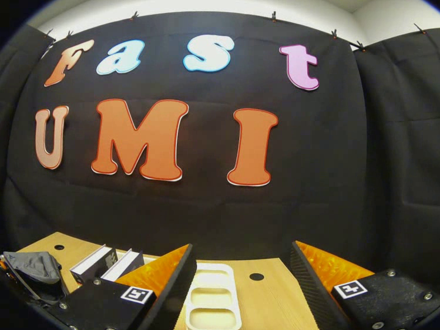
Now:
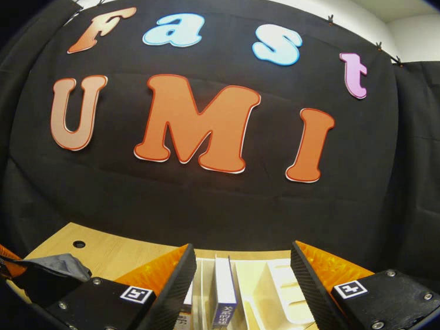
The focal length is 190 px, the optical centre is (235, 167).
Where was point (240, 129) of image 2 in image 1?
[172, 139]
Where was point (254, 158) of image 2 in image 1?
[191, 165]
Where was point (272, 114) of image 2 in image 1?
[205, 121]
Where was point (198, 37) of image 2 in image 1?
[138, 61]
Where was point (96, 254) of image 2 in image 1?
[71, 255]
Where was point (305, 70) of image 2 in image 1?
[239, 71]
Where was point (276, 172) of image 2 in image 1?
[217, 177]
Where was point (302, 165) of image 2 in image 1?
[245, 168]
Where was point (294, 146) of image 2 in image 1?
[232, 149]
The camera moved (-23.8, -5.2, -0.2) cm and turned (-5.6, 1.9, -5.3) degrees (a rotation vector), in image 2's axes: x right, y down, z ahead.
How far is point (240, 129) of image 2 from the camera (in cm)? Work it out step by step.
Match in image 1: (172, 139)
Lens distortion: too large to triangulate
Depth ≈ 60.6 cm
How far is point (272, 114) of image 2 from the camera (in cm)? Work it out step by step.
Match in image 1: (205, 121)
Lens distortion: too large to triangulate
Depth ≈ 61.7 cm
